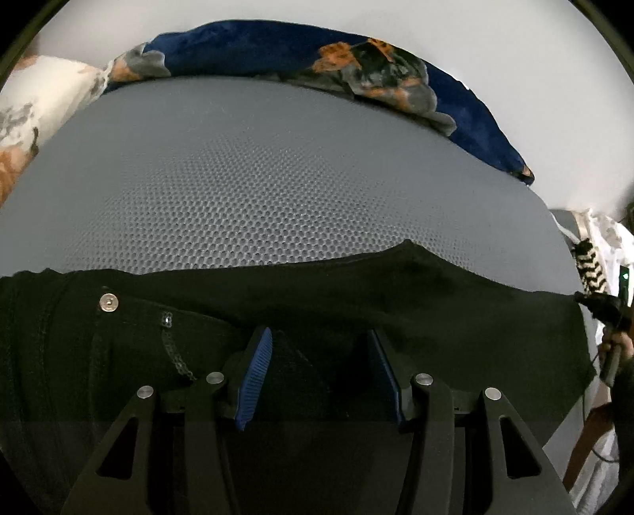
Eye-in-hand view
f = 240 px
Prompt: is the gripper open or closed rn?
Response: open

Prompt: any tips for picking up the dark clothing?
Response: Pinch a loose fold of the fabric and lift slowly, keeping clear of the metal hardware.

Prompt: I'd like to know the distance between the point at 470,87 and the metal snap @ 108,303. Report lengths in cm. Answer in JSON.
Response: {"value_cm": 66.0}

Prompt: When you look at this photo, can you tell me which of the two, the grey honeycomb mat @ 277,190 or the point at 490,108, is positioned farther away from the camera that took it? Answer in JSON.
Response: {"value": "point at 490,108"}

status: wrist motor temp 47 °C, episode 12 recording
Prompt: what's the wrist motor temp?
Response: The wrist motor is at 47 °C.

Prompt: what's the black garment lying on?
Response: the grey textured pad

